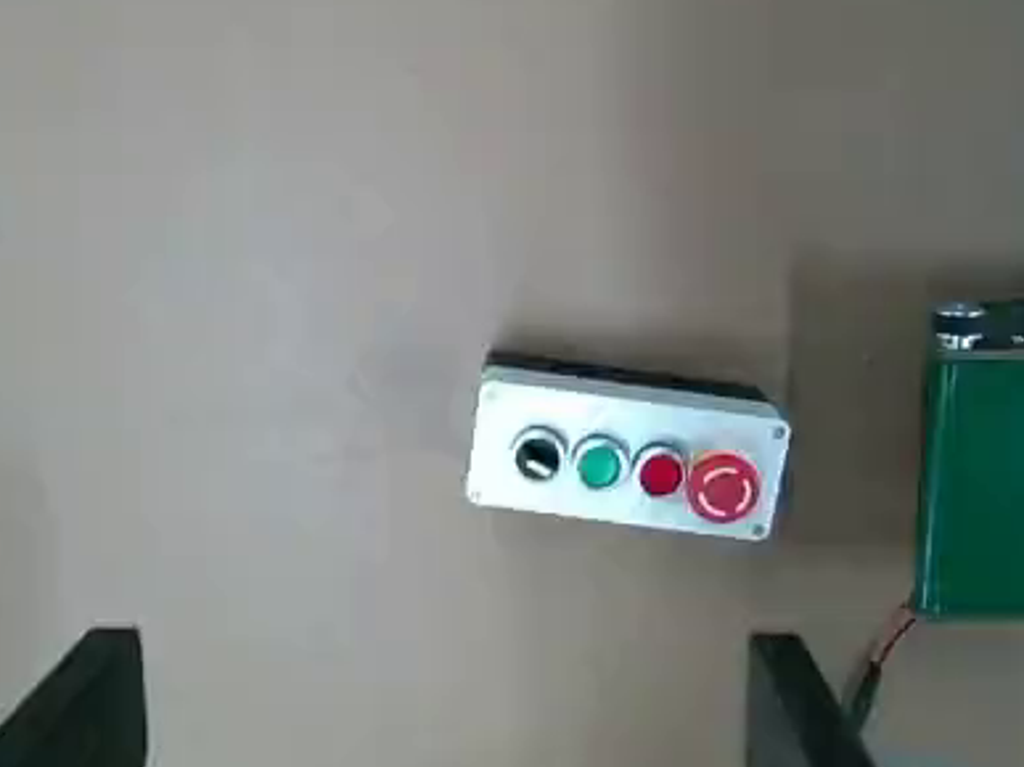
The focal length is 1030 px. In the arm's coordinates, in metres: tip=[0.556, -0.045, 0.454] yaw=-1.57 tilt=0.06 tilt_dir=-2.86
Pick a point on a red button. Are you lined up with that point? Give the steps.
Red button: pixel (723, 480)
Where the gripper would land: (493, 260)
Offset right in the picture ~ 0.122 m
Offset up in the picture ~ -0.106 m
Picture right, in the arm's axes = (cos(yaw), sin(yaw)) = (cos(-1.57), sin(-1.57)) = (0.001, -1.000)
Picture up, in the arm's axes = (-sin(yaw), cos(yaw)) = (1.000, 0.001)
Move = offset right * picture right + offset up * picture up = 0.122 * (0.001, -1.000) + (-0.106) * (1.000, 0.001) = (-0.106, -0.122) m
Goal = tip + move = (0.556, -0.045) + (-0.106, -0.122) = (0.450, -0.167) m
Distance to move = sqrt((-0.106)**2 + (-0.122)**2) = 0.162 m
Lined up (within 0.02 m)? 0.162 >= 0.02, so no
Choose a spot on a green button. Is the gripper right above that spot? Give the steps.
Green button: pixel (599, 461)
Where the gripper would land: (493, 260)
Offset right in the picture ~ 0.057 m
Offset up in the picture ~ -0.099 m
Picture right, in the arm's axes = (cos(yaw), sin(yaw)) = (cos(-1.57), sin(-1.57)) = (0.001, -1.000)
Picture up, in the arm's axes = (-sin(yaw), cos(yaw)) = (1.000, 0.001)
Move = offset right * picture right + offset up * picture up = 0.057 * (0.001, -1.000) + (-0.099) * (1.000, 0.001) = (-0.099, -0.057) m
Goal = tip + move = (0.556, -0.045) + (-0.099, -0.057) = (0.457, -0.102) m
Distance to move = sqrt((-0.099)**2 + (-0.057)**2) = 0.114 m
Lined up (within 0.02 m)? 0.114 >= 0.02, so no
